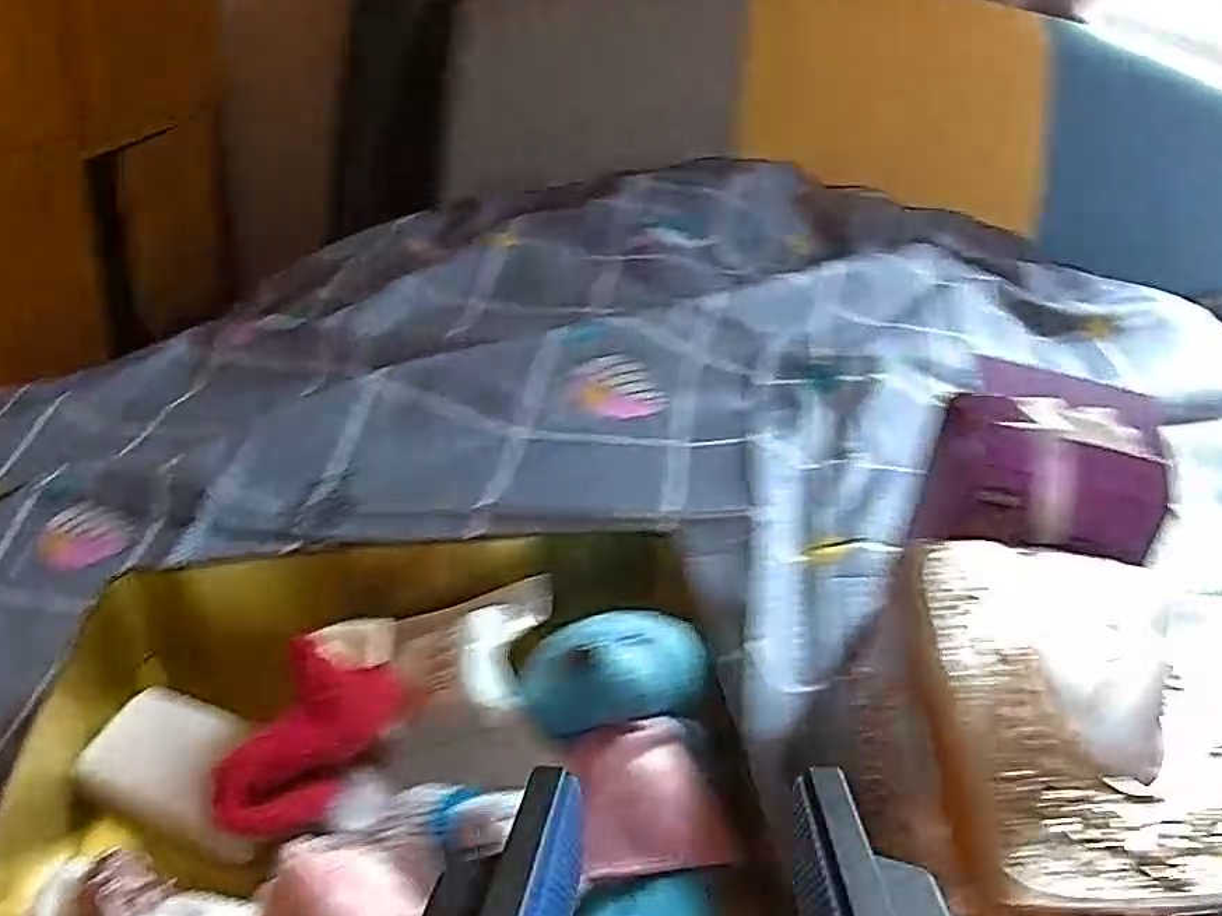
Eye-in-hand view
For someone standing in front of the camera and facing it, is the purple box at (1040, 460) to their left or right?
left

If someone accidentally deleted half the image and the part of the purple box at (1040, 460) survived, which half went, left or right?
left

